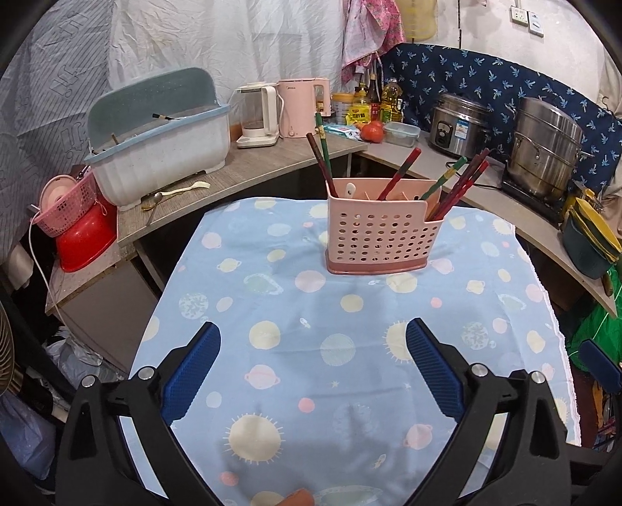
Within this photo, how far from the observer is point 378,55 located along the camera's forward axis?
37.53 inches

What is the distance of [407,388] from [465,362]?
232 mm

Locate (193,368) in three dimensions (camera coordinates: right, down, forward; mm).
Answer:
(-48, 47, 81)

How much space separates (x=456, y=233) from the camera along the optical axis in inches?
18.01

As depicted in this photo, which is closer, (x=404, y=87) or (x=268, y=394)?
(x=268, y=394)

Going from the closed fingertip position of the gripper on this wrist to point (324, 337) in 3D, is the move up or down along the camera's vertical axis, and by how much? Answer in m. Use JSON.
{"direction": "down", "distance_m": 0.083}

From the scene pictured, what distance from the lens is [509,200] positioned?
0.58m

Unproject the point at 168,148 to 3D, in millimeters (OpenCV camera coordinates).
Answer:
(-344, -252, 463)

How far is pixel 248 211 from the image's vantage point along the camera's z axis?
523 mm

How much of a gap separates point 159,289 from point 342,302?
1.756 feet

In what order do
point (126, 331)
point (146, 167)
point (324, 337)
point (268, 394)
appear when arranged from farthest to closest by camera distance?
point (126, 331), point (146, 167), point (324, 337), point (268, 394)

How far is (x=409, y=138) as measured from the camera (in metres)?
0.82

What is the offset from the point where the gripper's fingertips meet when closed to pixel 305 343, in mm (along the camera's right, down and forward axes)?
(-7, 89, 182)

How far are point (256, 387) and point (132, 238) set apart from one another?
1.325 ft

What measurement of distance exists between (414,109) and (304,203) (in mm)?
1082

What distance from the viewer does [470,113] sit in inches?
25.68

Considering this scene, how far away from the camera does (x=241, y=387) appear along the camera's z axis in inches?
10.37

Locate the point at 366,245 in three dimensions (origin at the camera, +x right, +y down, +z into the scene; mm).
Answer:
(86, -11, 365)

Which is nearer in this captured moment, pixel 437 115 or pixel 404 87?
pixel 437 115

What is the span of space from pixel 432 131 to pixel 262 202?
78.6 cm

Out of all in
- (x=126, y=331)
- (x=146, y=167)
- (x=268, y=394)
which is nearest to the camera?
(x=268, y=394)

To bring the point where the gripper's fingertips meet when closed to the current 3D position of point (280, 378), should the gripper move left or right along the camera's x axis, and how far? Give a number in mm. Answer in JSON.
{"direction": "left", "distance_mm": 39}

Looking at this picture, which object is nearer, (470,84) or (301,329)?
(301,329)

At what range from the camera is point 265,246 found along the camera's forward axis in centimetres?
44.7

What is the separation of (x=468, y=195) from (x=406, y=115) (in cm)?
89.0

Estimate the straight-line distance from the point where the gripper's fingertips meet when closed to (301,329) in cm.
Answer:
21.2

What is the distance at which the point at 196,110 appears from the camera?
0.59m
